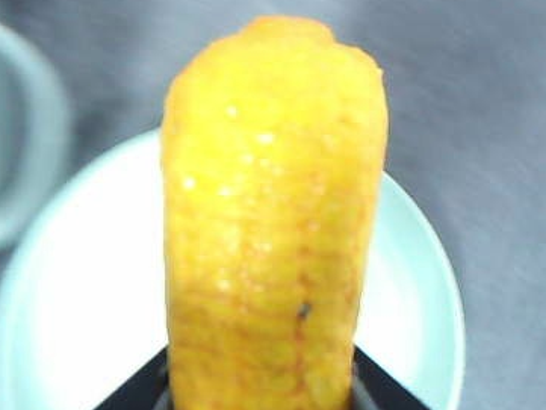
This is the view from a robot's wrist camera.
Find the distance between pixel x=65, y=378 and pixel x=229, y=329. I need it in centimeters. 22.0 cm
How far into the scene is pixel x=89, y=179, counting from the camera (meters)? 0.281 m
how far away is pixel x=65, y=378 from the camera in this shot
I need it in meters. 0.293 m
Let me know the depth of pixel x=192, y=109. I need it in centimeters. 9.8 cm
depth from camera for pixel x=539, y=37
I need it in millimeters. 351 mm
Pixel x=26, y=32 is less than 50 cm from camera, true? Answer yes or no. yes
